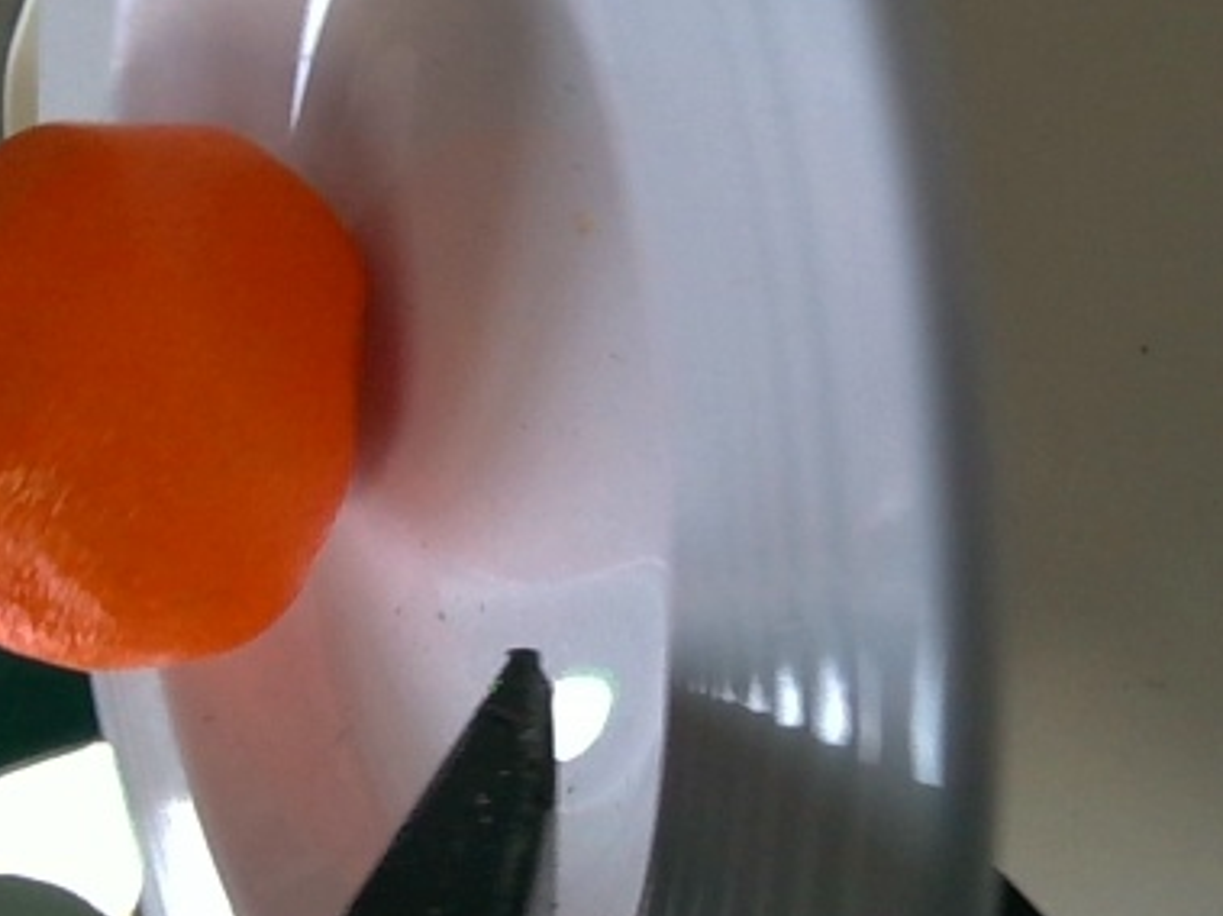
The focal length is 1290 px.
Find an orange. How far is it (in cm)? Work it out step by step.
Location: (114, 430)
Edges: (96, 665), (139, 128)
Apparent size = sqrt((139 - 96)**2 + (665 - 128)**2) = 539 px
Actual size ~ 6.3 cm
Distance = focal length * actual size / apparent size = 1290 * 6.3 / 539 = 15.1 cm
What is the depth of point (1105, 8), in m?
0.10
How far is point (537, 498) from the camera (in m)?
0.15
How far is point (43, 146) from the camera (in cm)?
15.1
